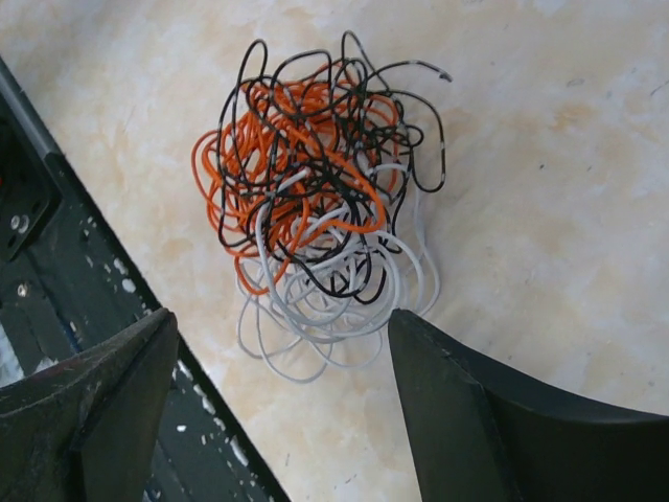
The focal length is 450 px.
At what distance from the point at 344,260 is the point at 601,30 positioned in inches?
5.51

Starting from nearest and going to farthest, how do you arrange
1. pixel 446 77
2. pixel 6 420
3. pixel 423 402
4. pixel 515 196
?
pixel 6 420
pixel 423 402
pixel 515 196
pixel 446 77

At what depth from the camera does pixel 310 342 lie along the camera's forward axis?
0.23 meters

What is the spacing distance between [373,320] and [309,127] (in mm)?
91

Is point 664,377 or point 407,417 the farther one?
point 664,377

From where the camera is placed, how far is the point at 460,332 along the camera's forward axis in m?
0.20

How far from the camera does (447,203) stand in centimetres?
20.6

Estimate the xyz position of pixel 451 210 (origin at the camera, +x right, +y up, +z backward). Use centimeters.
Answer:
(5.1, 1.8, -20.5)

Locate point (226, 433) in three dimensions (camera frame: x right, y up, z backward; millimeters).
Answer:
(-57, -96, -232)

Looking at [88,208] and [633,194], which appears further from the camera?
[88,208]

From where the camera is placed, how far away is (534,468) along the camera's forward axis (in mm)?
65

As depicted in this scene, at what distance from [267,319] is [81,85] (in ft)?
0.82

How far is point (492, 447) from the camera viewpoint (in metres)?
0.08

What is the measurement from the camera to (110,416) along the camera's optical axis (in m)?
0.09

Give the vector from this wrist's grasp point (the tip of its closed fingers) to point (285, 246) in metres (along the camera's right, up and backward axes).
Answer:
(-0.004, 0.023, -0.036)

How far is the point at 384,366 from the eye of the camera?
20.6 centimetres

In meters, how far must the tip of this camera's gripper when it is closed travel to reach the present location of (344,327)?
0.07

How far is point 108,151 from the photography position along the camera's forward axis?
1.008 ft

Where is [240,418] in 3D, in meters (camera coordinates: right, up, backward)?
(-0.049, -0.088, -0.232)

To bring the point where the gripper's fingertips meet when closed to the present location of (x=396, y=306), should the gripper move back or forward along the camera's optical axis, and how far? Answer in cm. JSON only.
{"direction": "forward", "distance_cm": 6.0}

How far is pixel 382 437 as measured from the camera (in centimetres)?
20.1

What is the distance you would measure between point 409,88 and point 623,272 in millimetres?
121

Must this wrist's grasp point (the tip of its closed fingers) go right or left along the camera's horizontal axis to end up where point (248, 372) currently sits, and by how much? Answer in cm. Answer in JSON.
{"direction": "left", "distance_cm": 2.9}

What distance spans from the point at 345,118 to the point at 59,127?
0.27m

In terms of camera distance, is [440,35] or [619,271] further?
[440,35]

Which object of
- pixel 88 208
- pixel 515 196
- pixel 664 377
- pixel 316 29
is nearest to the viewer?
pixel 664 377

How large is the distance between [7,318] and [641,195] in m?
0.39
